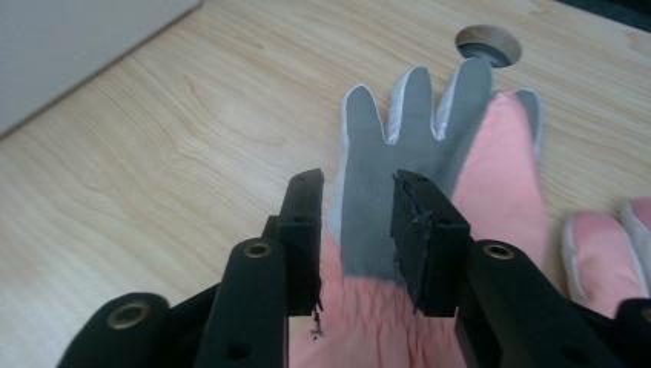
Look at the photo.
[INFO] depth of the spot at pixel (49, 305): 0.169 meters
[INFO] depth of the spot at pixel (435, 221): 0.074 meters
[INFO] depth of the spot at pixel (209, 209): 0.193 meters
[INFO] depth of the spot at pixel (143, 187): 0.201 meters
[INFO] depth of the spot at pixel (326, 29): 0.269 meters
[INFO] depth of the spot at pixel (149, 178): 0.204 meters
